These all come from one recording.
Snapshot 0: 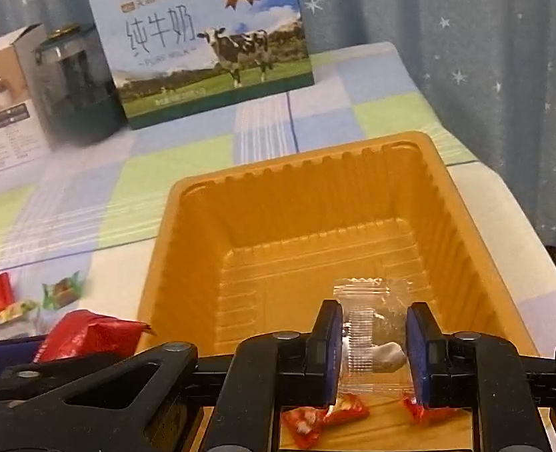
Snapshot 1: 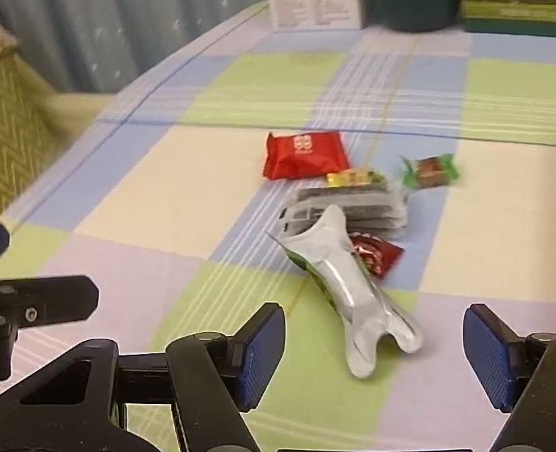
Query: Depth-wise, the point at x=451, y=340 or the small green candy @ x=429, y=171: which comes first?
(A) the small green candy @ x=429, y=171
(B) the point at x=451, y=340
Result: B
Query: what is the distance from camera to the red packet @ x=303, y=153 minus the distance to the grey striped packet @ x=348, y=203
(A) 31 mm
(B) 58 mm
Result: B
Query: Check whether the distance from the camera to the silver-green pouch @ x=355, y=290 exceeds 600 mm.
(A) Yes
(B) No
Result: B
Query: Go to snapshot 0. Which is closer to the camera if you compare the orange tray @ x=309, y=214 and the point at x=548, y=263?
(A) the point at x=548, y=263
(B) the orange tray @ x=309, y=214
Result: A
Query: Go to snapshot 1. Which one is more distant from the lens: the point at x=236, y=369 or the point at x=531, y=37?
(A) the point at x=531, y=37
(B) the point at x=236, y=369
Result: A
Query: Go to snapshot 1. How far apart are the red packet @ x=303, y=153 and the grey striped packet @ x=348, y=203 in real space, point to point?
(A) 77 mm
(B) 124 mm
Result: A
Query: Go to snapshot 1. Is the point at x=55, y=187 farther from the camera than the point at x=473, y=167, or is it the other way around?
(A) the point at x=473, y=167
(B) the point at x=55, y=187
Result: B
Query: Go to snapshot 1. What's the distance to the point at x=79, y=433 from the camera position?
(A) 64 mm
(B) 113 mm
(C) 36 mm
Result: A
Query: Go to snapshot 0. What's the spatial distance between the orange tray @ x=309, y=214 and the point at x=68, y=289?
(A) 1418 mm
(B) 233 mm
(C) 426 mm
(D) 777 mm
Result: B
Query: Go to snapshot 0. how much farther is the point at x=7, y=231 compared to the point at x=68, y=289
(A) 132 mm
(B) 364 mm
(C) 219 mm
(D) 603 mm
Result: A
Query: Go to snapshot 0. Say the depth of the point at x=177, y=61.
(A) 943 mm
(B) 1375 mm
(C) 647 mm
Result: C
